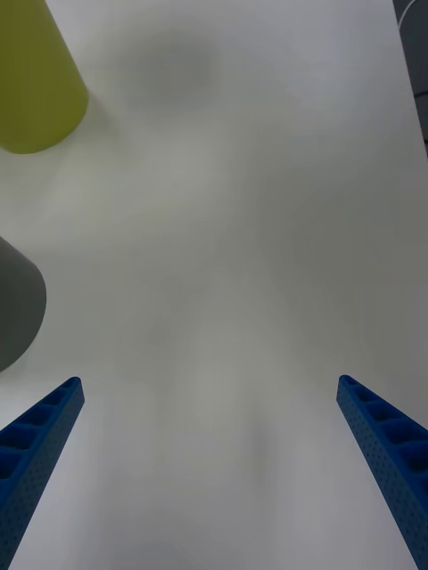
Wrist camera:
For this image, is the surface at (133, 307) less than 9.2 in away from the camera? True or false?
False.
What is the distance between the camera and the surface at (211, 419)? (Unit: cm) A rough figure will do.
33 cm.
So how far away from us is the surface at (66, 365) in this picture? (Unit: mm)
383 mm.
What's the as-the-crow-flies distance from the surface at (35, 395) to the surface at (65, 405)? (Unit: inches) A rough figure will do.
11 in.
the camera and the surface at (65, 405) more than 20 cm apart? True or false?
False.
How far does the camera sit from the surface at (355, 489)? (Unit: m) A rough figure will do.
0.29 m.
